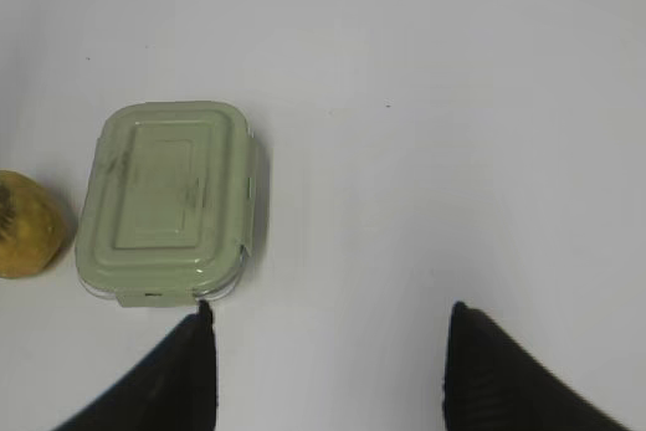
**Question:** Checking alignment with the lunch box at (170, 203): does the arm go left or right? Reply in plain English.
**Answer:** That's left.

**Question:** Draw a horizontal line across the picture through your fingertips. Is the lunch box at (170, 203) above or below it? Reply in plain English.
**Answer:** In the picture, the lunch box at (170, 203) is above the fingertips.

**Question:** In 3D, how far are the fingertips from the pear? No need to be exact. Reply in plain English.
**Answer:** Around 33 centimetres to the pear.

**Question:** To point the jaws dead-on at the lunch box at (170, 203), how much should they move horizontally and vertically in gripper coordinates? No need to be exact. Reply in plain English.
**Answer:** Move 10 centimetres left and 7 centimetres down.

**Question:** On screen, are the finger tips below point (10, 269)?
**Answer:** Yes.

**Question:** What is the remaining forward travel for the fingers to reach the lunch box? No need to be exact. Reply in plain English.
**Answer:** About 26 centimetres, forward only.

